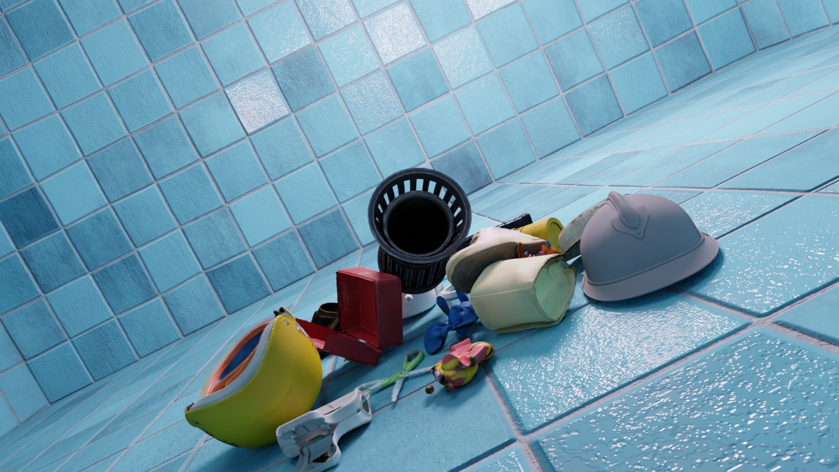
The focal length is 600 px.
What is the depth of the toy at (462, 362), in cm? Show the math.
Opposite edges: (489, 343), (445, 390)
True span parallel to the image plane ≈ 8.2 cm
Span in the image = √((489 − 445)² + (390 − 343)²) = 64 px
Distance from the camera = focal length × true span / span in the image = 600 × 8.2 / 64 = 76.9 cm
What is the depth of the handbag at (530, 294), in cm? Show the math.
Opposite edges: (469, 294), (573, 293)
True span parallel to the image plane ≈ 14.6 cm
Span in the image = √((573 − 469)² + (294 − 293)²) = 104 px
Distance from the camera = focal length × true span / span in the image = 600 × 14.6 / 104 = 84.2 cm
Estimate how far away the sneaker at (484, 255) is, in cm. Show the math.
Opposite edges: (455, 289), (542, 238)
True span parallel to the image plane ≈ 16.2 cm
Span in the image = √((542 − 455)² + (289 − 238)²) = 101 px
Distance from the camera = focal length × true span / span in the image = 600 × 16.2 / 101 = 96.2 cm
